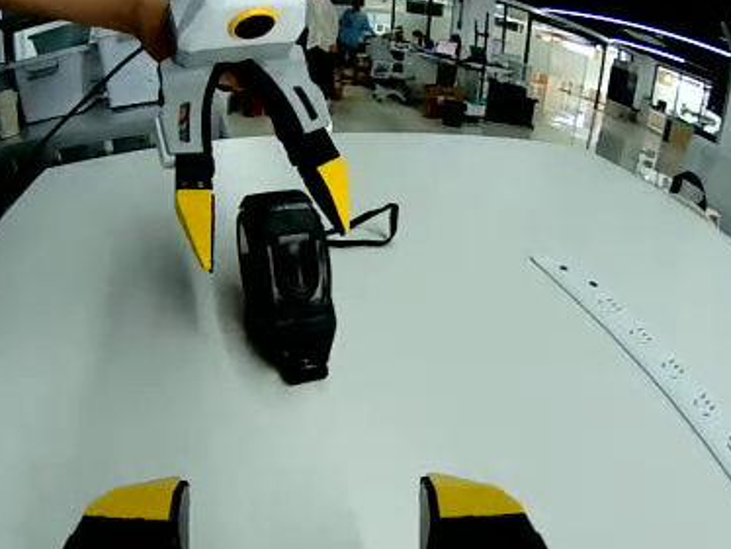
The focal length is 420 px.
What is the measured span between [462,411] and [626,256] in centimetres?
33.4

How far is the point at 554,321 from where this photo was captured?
0.299 metres

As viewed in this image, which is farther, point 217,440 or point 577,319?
point 577,319

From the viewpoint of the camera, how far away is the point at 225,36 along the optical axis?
0.189 meters

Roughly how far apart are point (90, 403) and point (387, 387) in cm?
17.1

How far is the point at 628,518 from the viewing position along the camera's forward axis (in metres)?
0.159

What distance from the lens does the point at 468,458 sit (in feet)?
0.635

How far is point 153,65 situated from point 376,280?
1164mm

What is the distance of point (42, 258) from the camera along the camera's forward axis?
0.974ft

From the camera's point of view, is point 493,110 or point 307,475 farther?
point 493,110

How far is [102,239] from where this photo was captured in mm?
334

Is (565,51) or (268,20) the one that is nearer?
(268,20)

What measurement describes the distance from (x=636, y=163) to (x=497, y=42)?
2449 mm

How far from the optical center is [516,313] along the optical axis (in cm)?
30.3

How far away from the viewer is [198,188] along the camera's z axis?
22.8 cm

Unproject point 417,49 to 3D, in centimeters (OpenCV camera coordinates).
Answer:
(74.9, -289.3, 477.0)

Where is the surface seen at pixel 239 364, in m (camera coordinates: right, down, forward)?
(-0.073, 0.053, 0.231)
